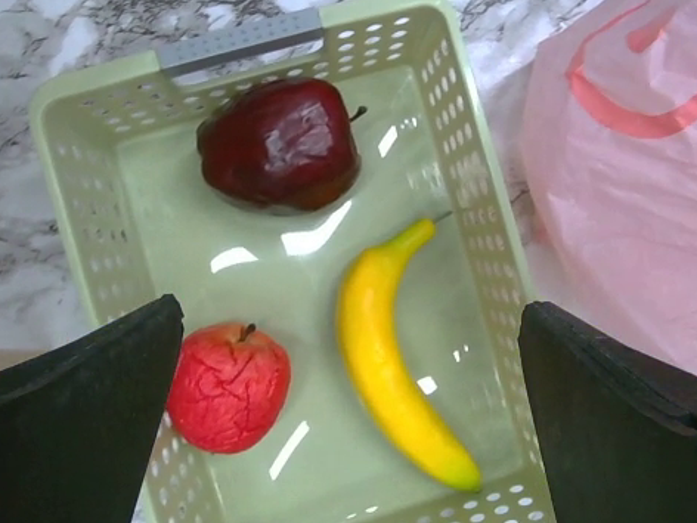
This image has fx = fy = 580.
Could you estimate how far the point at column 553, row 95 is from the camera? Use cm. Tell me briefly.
About 27.8 centimetres from the camera.
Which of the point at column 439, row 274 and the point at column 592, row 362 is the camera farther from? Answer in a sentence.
The point at column 439, row 274 is the more distant one.
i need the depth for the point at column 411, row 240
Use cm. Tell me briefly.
Close to 34.3 centimetres.
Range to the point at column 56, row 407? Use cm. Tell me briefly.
Close to 9.2 centimetres.
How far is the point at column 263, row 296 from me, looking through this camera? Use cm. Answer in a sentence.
I'd say 35.6 centimetres.
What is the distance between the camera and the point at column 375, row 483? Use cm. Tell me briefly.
Estimated at 36.0 centimetres.
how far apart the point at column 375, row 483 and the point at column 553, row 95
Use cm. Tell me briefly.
About 24.9 centimetres.
